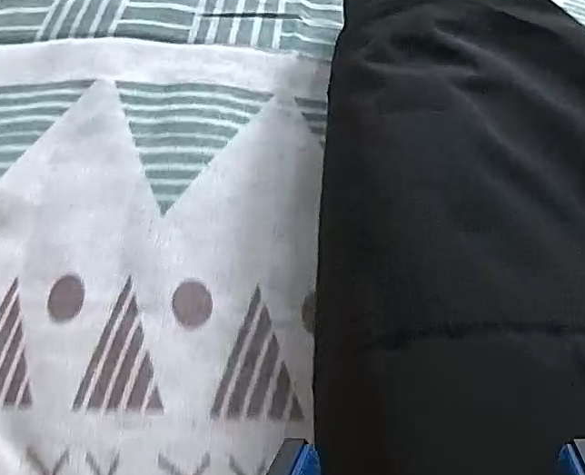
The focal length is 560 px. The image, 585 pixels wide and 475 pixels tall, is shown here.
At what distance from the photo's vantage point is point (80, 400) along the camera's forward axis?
15.7 centimetres

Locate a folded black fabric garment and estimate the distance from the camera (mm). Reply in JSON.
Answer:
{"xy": [576, 256], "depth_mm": 139}

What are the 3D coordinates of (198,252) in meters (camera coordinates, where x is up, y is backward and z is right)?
(-0.005, -0.189, -0.032)

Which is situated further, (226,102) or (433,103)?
(226,102)

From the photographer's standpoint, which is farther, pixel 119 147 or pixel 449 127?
pixel 119 147

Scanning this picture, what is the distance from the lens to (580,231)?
144 mm

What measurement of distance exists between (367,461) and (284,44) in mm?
195

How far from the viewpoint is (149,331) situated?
0.564 ft

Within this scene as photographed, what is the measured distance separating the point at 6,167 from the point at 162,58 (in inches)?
3.23

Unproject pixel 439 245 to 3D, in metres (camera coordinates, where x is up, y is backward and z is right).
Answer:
(-0.002, -0.137, 0.037)

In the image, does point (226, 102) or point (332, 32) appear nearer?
point (226, 102)

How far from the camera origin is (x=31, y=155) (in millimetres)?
202

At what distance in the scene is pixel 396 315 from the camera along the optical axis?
130 mm

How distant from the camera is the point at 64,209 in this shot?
191 mm

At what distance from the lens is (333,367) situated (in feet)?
0.442

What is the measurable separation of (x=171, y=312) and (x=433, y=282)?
0.286 feet

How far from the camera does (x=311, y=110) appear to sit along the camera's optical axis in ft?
0.756

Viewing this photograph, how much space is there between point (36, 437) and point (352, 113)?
0.140m
